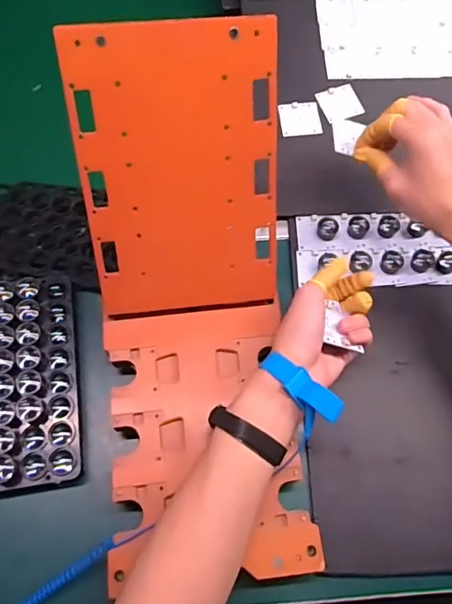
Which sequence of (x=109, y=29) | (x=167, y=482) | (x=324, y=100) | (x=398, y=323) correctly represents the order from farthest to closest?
1. (x=324, y=100)
2. (x=398, y=323)
3. (x=167, y=482)
4. (x=109, y=29)

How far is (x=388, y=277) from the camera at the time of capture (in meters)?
0.523

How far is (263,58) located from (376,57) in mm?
325

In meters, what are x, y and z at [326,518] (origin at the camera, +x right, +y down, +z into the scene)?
(0.087, 0.188, 0.429)

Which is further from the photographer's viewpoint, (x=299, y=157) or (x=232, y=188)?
(x=299, y=157)

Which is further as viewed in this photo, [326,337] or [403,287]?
[403,287]

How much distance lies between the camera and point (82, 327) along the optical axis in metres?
0.505

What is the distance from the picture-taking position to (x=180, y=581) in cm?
32.9

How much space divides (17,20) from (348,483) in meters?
0.840

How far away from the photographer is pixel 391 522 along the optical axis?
432 millimetres

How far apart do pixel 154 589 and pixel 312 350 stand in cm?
20.9

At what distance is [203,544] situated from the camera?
343 mm

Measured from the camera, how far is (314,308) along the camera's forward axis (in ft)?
1.371

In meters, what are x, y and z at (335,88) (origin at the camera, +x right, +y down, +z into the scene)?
(0.133, -0.259, 0.603)

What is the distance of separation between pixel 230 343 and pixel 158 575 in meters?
0.200

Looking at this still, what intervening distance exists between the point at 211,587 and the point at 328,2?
0.669 meters

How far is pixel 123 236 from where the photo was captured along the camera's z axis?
1.382 feet

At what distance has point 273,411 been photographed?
390 millimetres

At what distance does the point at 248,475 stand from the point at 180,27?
1.093 ft

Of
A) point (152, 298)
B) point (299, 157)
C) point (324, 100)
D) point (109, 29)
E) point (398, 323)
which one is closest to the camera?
point (109, 29)

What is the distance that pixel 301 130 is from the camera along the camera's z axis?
58.2 centimetres

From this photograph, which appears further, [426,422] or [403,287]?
[403,287]

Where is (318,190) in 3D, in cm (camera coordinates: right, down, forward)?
(13.7, -16.5, 73.2)
